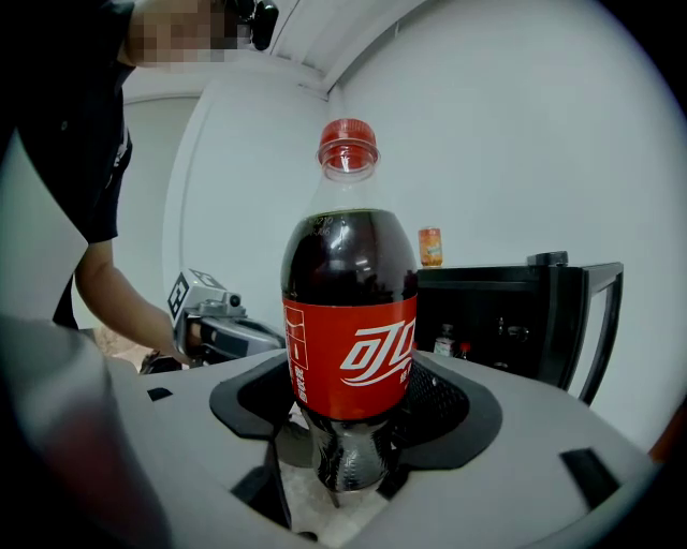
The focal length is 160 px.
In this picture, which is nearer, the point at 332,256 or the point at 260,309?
the point at 332,256

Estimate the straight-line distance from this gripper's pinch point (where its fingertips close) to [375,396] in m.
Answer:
0.044

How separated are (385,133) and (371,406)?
1085 millimetres

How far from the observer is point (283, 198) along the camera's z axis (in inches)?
34.51

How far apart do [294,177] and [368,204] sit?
106.0cm

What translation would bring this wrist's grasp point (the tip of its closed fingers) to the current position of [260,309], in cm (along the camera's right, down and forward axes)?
(-45.2, 14.5, 69.0)

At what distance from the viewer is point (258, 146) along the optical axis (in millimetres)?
777

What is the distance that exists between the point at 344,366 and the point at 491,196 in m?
0.673

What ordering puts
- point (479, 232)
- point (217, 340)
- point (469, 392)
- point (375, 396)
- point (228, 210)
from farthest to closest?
point (228, 210)
point (479, 232)
point (217, 340)
point (375, 396)
point (469, 392)

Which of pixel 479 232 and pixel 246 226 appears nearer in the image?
pixel 479 232

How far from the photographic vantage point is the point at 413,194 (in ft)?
2.144

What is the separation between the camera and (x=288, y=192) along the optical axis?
0.890 meters

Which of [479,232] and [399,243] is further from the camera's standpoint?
[479,232]

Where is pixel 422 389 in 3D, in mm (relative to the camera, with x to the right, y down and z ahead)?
(42, 65, 74)

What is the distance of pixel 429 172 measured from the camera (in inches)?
22.75

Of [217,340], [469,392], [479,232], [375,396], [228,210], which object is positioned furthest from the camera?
[228,210]

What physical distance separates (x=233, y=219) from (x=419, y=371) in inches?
37.94

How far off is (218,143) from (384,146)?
37.86 inches

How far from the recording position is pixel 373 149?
0.277 feet

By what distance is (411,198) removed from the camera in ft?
2.176

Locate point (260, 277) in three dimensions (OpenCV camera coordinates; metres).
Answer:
(-0.457, 0.025, 0.803)

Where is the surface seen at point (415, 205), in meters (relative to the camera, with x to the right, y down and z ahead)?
(0.305, -0.295, 0.651)

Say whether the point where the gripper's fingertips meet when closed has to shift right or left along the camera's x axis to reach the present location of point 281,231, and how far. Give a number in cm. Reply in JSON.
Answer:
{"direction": "left", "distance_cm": 35.9}

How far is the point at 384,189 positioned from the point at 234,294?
2.670 ft

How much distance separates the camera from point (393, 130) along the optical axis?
68.3cm

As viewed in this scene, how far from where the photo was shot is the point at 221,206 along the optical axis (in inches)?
27.13

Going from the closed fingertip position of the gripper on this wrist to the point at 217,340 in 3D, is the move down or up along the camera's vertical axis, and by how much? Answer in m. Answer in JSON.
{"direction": "down", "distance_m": 0.026}
